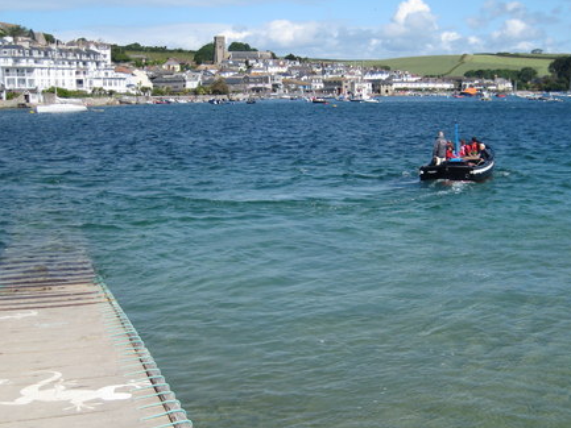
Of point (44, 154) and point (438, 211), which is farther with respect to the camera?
point (44, 154)

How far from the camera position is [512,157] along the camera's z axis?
47657 mm

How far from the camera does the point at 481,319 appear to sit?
41.6ft

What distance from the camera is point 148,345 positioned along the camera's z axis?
11.9 m

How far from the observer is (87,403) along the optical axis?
8032 millimetres

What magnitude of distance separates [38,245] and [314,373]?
1183cm

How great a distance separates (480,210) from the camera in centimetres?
2582

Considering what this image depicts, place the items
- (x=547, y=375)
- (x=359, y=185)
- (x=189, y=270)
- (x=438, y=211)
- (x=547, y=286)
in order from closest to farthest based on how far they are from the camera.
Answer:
1. (x=547, y=375)
2. (x=547, y=286)
3. (x=189, y=270)
4. (x=438, y=211)
5. (x=359, y=185)

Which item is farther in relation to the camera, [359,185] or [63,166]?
[63,166]

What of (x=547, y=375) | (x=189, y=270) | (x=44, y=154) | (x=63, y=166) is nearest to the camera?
(x=547, y=375)

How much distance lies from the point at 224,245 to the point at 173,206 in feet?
27.4

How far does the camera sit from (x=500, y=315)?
42.2ft

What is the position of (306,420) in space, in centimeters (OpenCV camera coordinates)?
(29, 282, 901)

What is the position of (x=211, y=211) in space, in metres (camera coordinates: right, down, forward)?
(-2.88, -0.09, 26.68)

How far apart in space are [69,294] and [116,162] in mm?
33867

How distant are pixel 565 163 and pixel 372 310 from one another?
33252mm

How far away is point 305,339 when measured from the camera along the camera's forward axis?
1207 centimetres

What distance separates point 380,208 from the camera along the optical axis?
26.6 meters

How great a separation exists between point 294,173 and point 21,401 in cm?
3142

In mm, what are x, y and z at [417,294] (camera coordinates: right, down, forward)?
(2894, 1763, 14498)

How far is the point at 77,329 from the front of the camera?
36.1 ft

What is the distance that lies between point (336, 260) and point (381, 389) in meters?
8.30

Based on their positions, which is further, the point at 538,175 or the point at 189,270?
the point at 538,175
